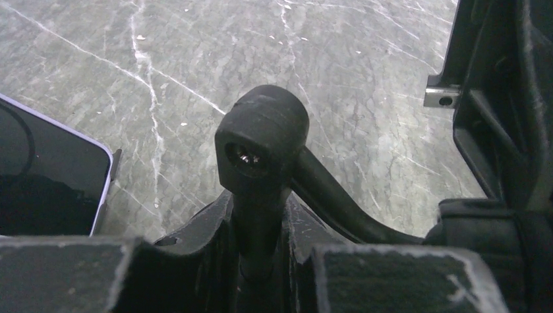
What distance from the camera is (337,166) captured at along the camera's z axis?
242 millimetres

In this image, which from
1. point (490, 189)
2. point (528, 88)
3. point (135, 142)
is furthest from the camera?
point (135, 142)

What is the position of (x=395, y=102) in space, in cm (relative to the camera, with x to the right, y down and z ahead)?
(12.4, -5.6, 29.6)

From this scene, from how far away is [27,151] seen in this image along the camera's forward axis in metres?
0.16

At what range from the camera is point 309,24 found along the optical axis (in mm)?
368

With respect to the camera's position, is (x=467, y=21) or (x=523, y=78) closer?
(x=523, y=78)

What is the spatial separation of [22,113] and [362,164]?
0.24 meters

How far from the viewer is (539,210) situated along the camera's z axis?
8.4 cm

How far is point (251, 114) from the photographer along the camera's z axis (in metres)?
0.06

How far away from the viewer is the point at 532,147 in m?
0.09

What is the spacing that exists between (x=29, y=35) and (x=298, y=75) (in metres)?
0.29

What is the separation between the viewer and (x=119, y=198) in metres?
0.20

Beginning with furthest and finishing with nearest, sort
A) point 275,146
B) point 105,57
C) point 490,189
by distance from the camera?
point 105,57, point 490,189, point 275,146

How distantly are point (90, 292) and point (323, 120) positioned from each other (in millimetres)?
253

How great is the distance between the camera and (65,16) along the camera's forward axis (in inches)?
12.78

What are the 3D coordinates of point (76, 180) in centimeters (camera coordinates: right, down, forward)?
(-12.4, 1.5, 17.5)

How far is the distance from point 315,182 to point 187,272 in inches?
1.39

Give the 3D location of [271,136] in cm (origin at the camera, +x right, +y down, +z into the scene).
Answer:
(-0.1, -0.4, 6.3)

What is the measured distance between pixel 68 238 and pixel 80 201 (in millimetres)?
168

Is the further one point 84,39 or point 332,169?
point 84,39

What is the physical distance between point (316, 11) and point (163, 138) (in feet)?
0.92

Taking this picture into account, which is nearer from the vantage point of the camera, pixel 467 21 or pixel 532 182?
pixel 532 182

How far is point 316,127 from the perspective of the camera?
0.869ft
